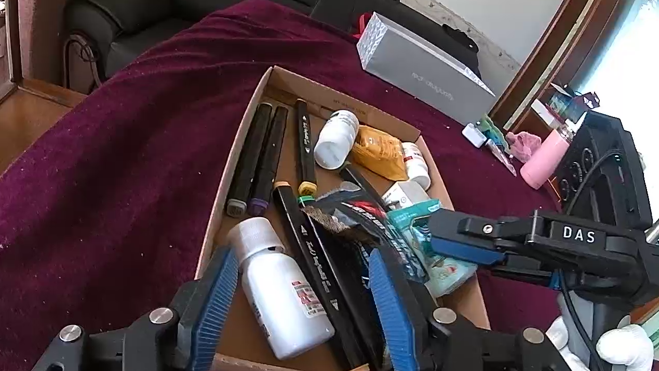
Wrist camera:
the white bottle @ (291, 316) width estimate:
0.032 m.
direct distance the cardboard tray @ (279, 85)–the pink bottle @ (551, 151):
0.616 m.
